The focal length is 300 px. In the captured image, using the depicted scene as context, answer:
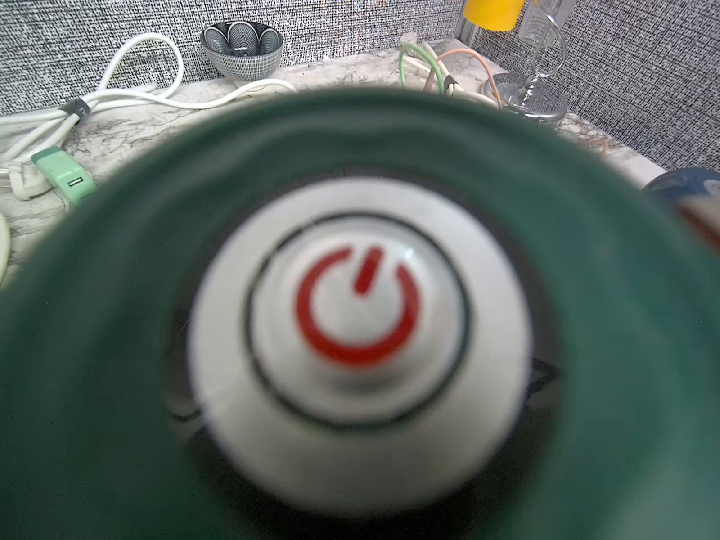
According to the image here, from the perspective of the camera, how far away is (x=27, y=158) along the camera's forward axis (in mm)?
302

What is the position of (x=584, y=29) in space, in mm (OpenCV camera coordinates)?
(388, -389, 534)

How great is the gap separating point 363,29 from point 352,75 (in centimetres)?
14.5

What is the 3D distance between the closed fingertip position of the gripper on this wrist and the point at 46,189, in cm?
39.1

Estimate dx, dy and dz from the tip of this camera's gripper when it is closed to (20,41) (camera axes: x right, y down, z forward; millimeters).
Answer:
(-418, -316, 277)

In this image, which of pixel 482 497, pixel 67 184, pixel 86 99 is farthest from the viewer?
pixel 86 99

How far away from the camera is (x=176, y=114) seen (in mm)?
389

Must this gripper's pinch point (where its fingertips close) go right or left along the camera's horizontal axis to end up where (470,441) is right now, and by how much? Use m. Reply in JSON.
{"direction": "right", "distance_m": 0.030}

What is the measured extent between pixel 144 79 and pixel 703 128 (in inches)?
32.85

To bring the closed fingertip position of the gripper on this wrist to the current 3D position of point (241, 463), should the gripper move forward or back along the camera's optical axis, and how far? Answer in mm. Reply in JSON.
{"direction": "back", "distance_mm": 20}

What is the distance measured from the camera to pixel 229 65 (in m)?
0.422

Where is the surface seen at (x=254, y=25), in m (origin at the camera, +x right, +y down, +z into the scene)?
(-0.157, -0.342, 0.454)

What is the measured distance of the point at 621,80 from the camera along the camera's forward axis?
52.1 centimetres

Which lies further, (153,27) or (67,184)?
(153,27)

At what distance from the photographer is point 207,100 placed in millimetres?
413

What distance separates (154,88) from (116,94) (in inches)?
1.99

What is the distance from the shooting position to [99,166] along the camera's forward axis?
0.322m

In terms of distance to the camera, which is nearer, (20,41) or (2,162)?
(2,162)

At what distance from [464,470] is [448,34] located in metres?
0.827

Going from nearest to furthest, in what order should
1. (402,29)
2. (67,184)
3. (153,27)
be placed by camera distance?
(67,184)
(153,27)
(402,29)

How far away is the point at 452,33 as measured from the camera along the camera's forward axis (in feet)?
2.240

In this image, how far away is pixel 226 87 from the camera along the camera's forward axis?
439 millimetres

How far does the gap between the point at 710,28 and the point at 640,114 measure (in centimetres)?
11.3

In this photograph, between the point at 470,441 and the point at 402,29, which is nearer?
the point at 470,441

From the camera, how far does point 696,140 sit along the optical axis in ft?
1.573

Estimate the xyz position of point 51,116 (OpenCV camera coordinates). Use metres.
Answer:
(-0.359, -0.167, 0.348)
